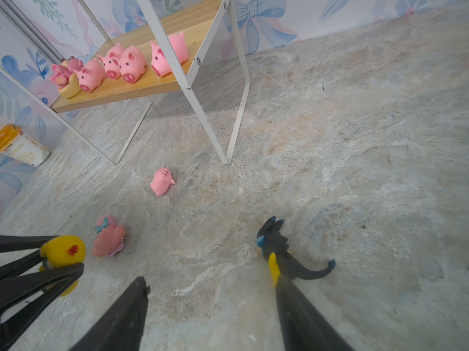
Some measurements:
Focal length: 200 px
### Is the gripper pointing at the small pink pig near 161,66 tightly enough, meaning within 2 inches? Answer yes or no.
no

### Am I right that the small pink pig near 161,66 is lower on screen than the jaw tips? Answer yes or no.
no

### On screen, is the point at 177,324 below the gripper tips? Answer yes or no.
yes

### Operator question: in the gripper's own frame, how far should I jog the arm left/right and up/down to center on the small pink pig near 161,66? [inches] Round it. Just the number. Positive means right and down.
-2, -4

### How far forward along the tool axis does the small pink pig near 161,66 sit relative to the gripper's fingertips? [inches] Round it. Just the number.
7

